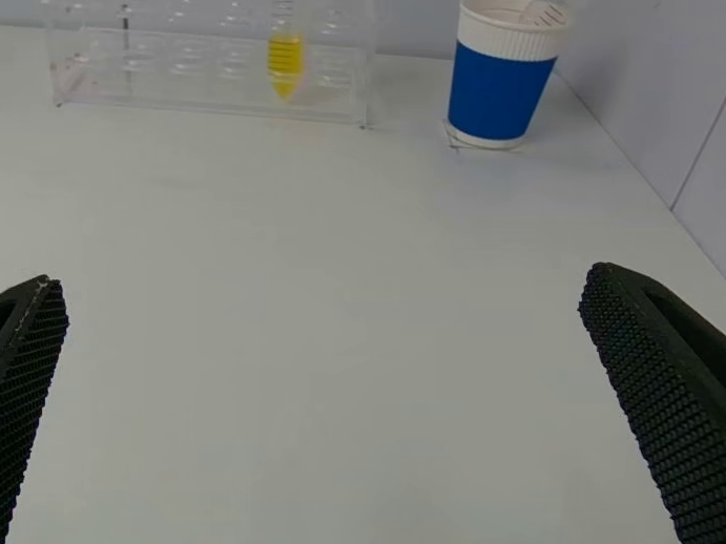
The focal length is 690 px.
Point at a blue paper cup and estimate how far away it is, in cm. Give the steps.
Location: (505, 49)
Endpoints: (454, 66), (547, 77)
Size in pixels = √((547 - 454)² + (77 - 66)²) = 94 px
Actual size ≈ 6.3 cm
Depth = focal length × actual size / size in pixels = 690 × 6.3 / 94 = 46.2 cm
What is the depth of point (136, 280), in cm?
35.0
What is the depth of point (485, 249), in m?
0.395
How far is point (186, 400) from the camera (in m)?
0.288
